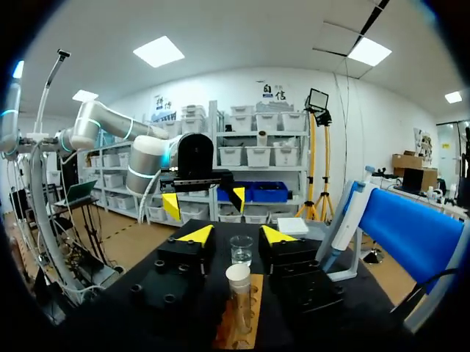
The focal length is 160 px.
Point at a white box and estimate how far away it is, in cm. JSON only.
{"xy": [230, 154], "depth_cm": 186.2}
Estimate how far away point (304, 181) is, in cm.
213.1
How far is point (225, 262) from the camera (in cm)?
41.3
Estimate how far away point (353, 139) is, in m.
2.04
